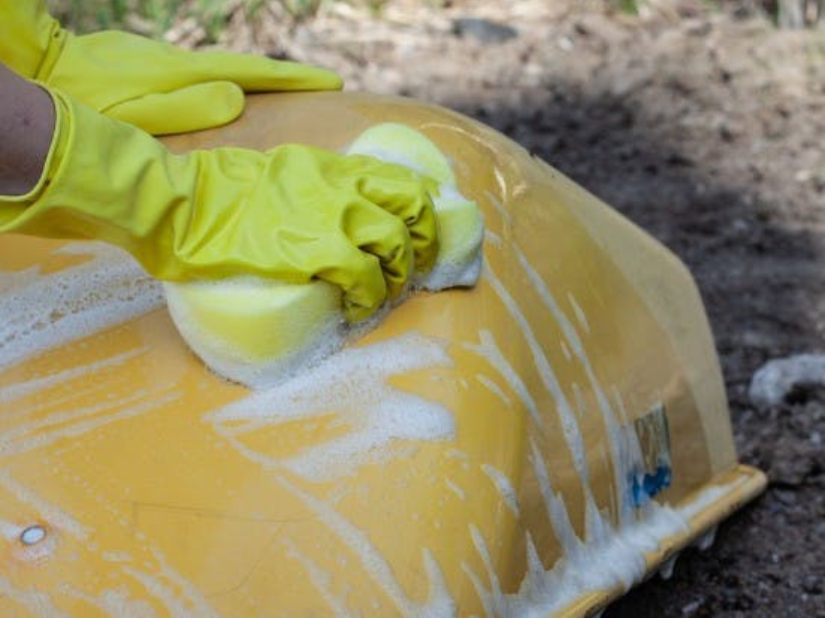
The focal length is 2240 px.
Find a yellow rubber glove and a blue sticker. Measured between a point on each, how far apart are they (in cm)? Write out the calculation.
Yellow rubber glove: pixel (223, 208), depth ≈ 104.2 cm
Blue sticker: pixel (650, 457), depth ≈ 112.8 cm
Difference in the image plane ≈ 24.8 cm
Depth difference = 112.8 − 104.2 = 8.6 cm
Total distance = √(difference in the image plane² + depth difference²) = √(24.8² + 8.6²) = 26.2 cm
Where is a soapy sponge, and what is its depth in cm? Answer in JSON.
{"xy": [314, 311], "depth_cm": 102.4}
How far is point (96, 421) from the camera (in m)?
1.04
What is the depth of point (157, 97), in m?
1.18
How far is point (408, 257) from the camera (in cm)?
102.1
